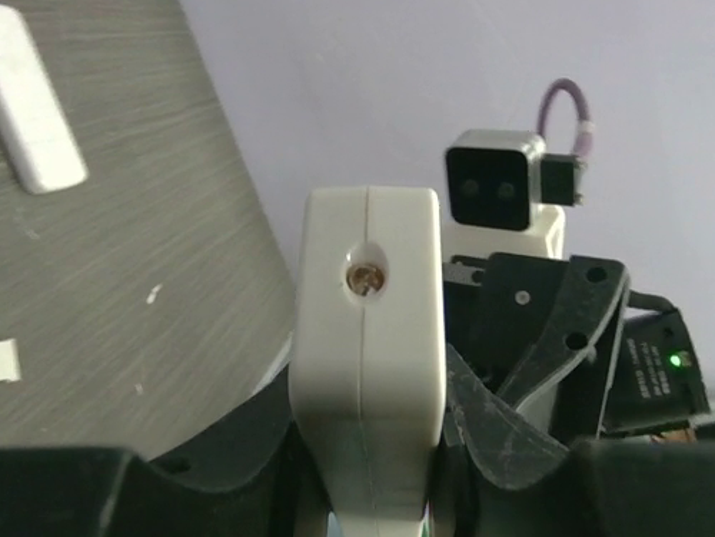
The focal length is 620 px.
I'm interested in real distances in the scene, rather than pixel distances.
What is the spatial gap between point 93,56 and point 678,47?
61.8cm

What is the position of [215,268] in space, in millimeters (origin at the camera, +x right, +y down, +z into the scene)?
(-150, 0, 663)

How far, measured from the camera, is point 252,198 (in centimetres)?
79.1

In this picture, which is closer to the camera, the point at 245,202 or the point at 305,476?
the point at 305,476

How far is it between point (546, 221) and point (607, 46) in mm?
515

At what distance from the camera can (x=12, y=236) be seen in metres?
0.427

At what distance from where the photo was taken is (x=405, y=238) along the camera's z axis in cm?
8.6

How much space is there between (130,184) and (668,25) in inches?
23.61

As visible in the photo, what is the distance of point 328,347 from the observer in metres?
0.080

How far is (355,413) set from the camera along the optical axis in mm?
80

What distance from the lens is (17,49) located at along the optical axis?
0.451 meters

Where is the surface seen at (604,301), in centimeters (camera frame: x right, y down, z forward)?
(9.3, 1.2, 22.9)

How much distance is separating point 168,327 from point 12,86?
228mm

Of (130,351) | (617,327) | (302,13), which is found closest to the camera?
(617,327)

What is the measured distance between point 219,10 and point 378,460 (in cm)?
76.2

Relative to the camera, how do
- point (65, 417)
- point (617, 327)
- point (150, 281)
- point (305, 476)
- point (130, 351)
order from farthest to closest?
1. point (150, 281)
2. point (130, 351)
3. point (65, 417)
4. point (617, 327)
5. point (305, 476)

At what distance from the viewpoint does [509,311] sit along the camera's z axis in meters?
0.259

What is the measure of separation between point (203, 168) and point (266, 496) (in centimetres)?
66.3

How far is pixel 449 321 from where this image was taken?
28.1cm

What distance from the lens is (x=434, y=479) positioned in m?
0.102

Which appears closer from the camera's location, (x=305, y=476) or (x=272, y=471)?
(x=272, y=471)

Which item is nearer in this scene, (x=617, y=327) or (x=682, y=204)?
(x=617, y=327)

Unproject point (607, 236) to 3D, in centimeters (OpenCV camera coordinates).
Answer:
(32.1, -4.0, 77.7)
